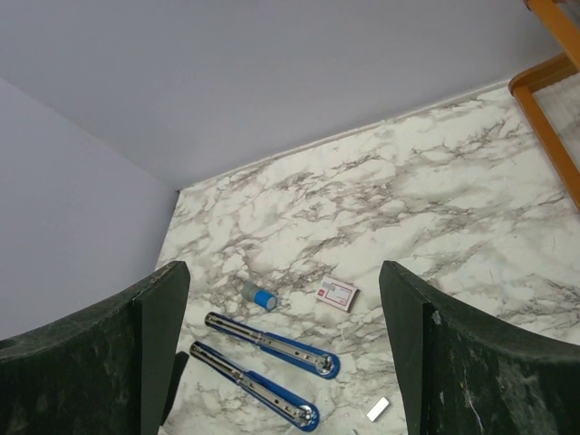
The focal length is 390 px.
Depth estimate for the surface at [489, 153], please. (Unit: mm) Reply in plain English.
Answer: The surface at [489, 153] sits about 591 mm away.
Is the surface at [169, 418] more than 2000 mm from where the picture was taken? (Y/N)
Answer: N
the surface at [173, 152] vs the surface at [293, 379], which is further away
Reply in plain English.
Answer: I'd go with the surface at [173, 152].
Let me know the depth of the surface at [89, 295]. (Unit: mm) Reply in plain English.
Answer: Depth: 867 mm.
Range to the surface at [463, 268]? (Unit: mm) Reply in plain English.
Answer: Its depth is about 530 mm.
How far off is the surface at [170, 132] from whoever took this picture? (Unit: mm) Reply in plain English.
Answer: Its depth is about 893 mm.
